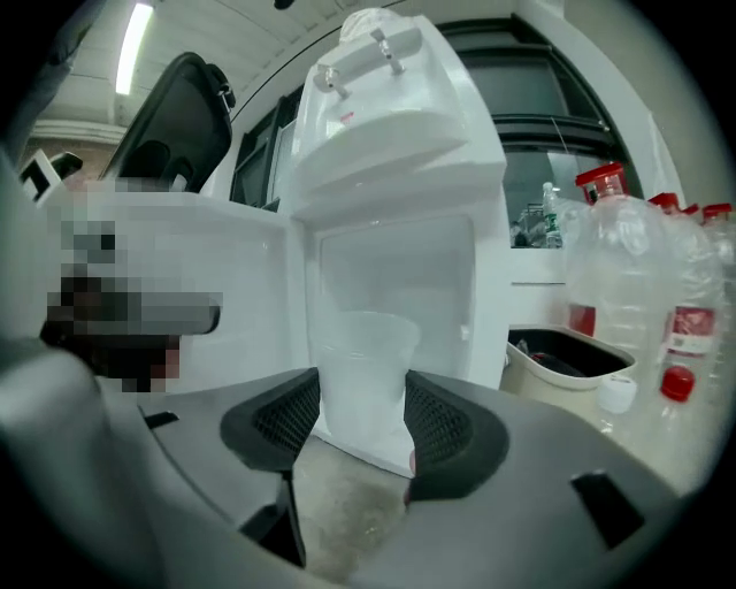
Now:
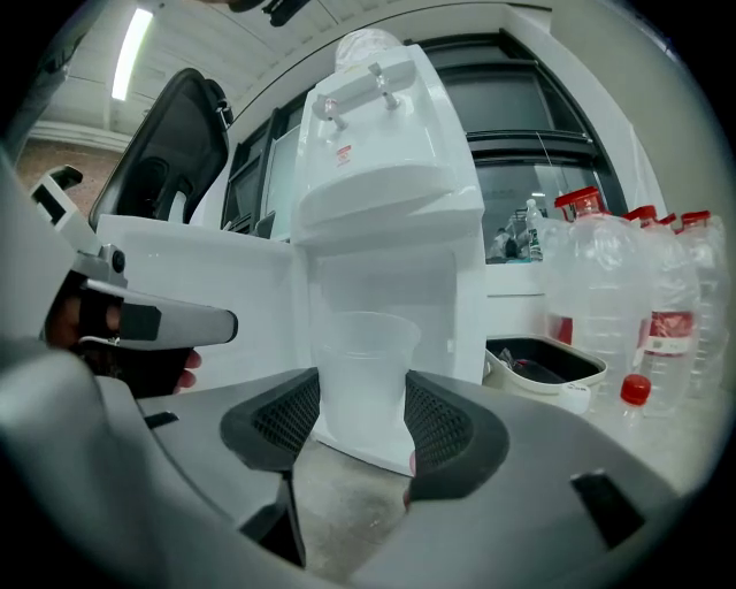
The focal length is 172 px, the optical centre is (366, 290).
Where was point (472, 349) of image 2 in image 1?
[492, 334]
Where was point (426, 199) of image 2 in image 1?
[437, 153]
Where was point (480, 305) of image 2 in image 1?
[503, 280]
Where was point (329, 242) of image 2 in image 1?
[328, 211]
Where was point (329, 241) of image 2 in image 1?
[328, 210]
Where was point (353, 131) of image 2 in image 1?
[356, 99]
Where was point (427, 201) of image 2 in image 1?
[438, 155]
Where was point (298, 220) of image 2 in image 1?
[295, 188]
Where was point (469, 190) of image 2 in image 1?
[488, 143]
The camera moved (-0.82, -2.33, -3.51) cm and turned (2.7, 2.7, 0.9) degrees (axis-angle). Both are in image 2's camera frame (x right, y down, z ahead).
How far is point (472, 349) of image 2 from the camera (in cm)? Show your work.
Same point in image 1: (492, 334)
Lens distortion: too large to triangulate
Depth ≈ 19.6 cm
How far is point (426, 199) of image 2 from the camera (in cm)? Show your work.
Same point in image 1: (437, 153)
Lens distortion: too large to triangulate
Depth ≈ 17.9 cm
